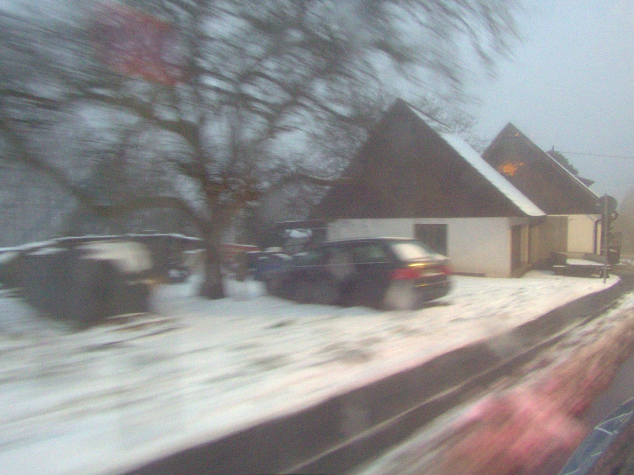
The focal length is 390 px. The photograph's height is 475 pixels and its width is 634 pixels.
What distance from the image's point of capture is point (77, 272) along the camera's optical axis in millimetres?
6461

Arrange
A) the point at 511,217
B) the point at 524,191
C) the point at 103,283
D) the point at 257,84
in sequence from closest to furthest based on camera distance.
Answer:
the point at 257,84 → the point at 103,283 → the point at 511,217 → the point at 524,191

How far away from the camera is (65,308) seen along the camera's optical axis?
7.35 m

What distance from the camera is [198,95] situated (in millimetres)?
1290

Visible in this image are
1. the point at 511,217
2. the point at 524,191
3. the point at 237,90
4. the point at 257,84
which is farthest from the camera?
the point at 524,191

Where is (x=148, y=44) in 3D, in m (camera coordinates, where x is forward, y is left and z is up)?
(1.09, 0.48, 0.53)

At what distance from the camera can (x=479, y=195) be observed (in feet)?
52.8

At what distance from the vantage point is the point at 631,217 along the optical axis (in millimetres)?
68090

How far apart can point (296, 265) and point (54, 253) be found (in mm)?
5326

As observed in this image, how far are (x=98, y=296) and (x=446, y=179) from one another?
1413cm

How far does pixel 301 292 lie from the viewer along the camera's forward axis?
8.50 metres

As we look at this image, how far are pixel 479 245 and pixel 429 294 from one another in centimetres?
1040

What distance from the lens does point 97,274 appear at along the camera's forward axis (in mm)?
6302

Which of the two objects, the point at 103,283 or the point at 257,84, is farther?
the point at 103,283

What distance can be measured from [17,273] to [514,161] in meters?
22.1

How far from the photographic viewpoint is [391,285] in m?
6.65

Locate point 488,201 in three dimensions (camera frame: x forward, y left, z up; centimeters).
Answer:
(1592, -671, 135)

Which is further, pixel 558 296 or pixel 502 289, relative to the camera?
pixel 502 289

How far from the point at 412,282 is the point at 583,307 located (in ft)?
13.5

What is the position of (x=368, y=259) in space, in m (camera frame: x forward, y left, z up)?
(7.13, -0.92, -0.39)

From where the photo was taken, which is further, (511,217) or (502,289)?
(511,217)

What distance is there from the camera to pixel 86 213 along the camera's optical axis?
7.29 metres

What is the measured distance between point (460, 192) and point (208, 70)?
16.6 meters
